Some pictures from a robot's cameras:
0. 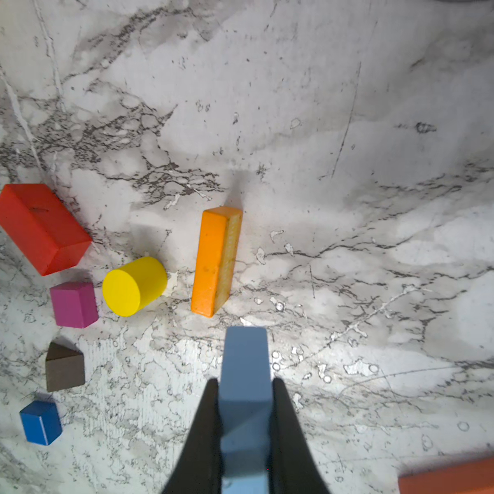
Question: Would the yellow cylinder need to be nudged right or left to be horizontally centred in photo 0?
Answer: Right

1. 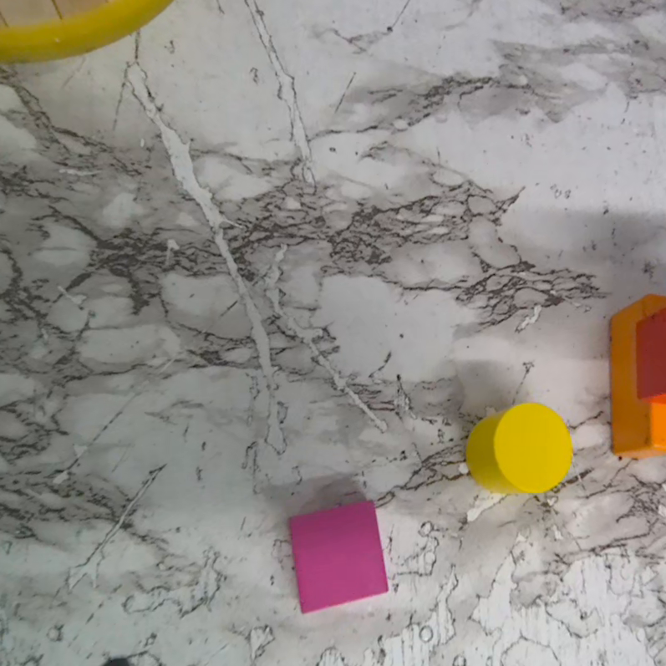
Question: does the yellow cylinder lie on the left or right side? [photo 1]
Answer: Right

